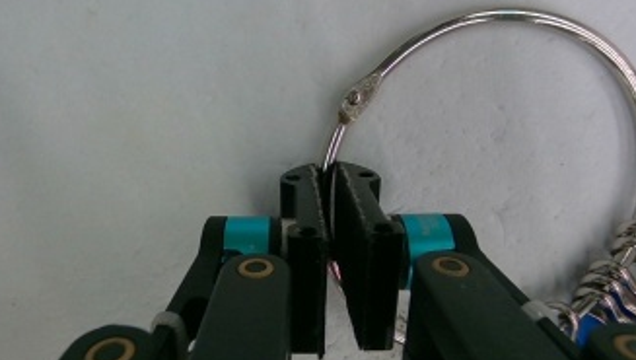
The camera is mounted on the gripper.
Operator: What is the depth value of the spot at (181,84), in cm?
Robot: I'd say 9.8 cm.
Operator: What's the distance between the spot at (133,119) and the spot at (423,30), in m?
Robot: My estimate is 0.072 m.
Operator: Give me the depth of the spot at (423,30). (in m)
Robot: It's 0.102 m away.
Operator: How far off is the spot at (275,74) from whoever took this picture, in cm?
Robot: Around 10.0 cm.
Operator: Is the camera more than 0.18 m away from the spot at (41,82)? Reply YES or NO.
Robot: NO
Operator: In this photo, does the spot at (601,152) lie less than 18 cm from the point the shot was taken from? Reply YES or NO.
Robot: YES
